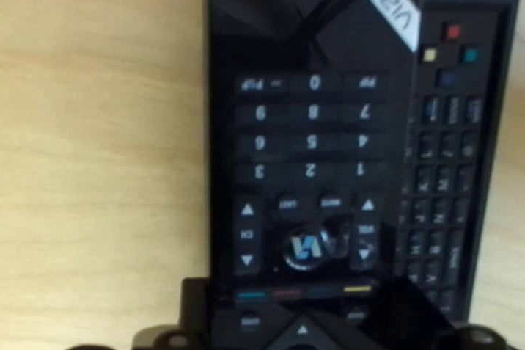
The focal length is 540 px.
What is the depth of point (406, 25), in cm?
14.0
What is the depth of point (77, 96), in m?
0.162
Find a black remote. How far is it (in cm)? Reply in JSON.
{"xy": [354, 113], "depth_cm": 14.5}
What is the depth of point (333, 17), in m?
0.138
